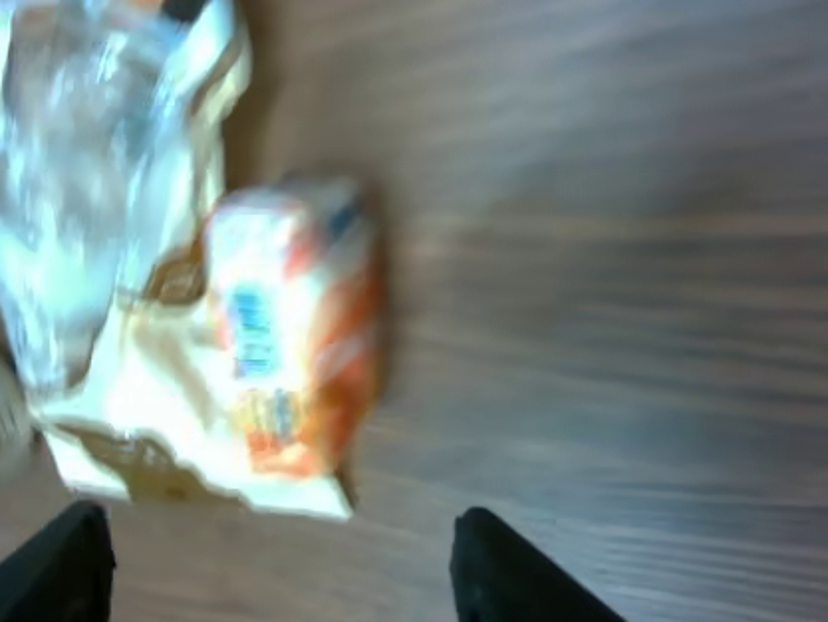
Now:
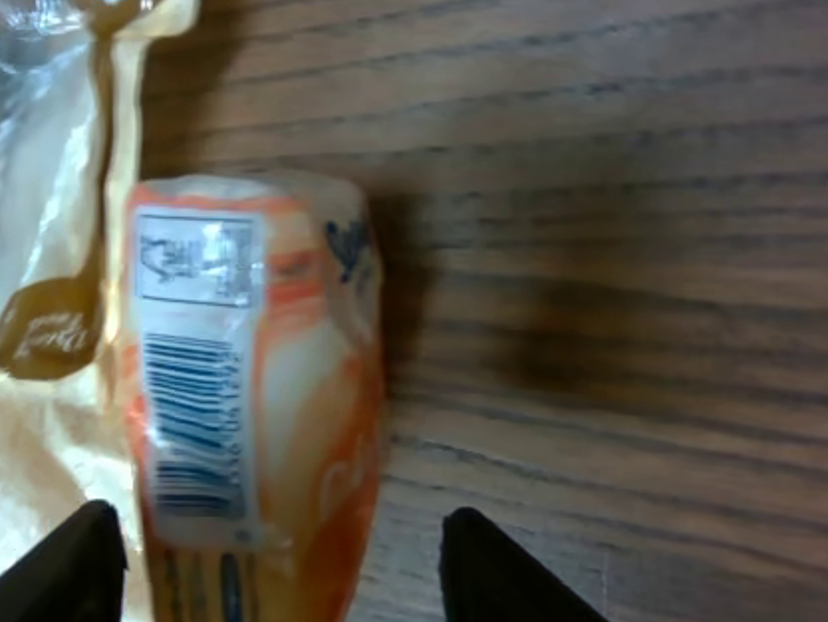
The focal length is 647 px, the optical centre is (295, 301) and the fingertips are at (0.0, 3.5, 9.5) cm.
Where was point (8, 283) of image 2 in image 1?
[152, 251]
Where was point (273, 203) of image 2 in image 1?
[285, 207]
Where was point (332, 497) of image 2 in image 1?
[331, 363]
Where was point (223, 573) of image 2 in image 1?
[277, 402]
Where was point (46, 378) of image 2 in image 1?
[181, 303]
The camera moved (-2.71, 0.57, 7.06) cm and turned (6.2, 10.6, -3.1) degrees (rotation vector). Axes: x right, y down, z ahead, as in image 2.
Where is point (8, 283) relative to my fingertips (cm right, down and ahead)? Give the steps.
In image 1: (152, 251)
Lens distortion: small
With the camera's turn undone = (152, 251) rotated by (-6.2, -10.6, 3.1) degrees = (21, 309)
Parallax in y = 309 - 283 = 26 px
Pixels from centre = 309 - 301 = 8 px
Depth = (focal length * move down - pixels from centre * move ahead) / parallax = (647 * 0.57 - 8 * 7.06) / 26 = (368.79 - 56.48) / 26 = 312.31 / 26 = 12.0 cm
Right of the camera = (x - centre x) * depth / focal length = (8 - 295) * 12.0 / 647 = -5.3 cm
Down from the camera = (y - centre y) * depth / focal length = (283 - 301) * 12.0 / 647 = -0.3 cm
From the fingertips = (right, down, depth) - fingertips = (-5.3, -0.3, 12.0) - (0.0, 3.5, 9.5) = (-5.3, -3.8, 2.5) cm
Between the fingers? no
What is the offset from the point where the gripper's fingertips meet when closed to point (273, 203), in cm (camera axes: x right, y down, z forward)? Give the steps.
In image 1: (285, 207)
Lens distortion: small
With the camera's turn undone = (285, 207) rotated by (-6.2, -10.6, 3.1) degrees = (167, 273)
Parallax in x = 167 - 273 = -106 px
Pixels from centre = 167 - 295 = -128 px
Depth = (focal length * move right - pixels from centre * move ahead) / parallax = (647 * (-2.71) - (-128) * 7.06) / (-106) = (-1753.37 - (-903.68)) / (-106) = -849.69 / (-106) = 8.0 cm
Right of the camera = (x - centre x) * depth / focal length = (273 - 295) * 8.0 / 647 = -0.3 cm
Down from the camera = (y - centre y) * depth / focal length = (203 - 301) * 8.0 / 647 = -1.2 cm
From the fingertips = (right, down, depth) - fingertips = (-0.3, -1.2, 8.0) - (0.0, 3.5, 9.5) = (-0.3, -4.7, -1.5) cm
Between the fingers? no
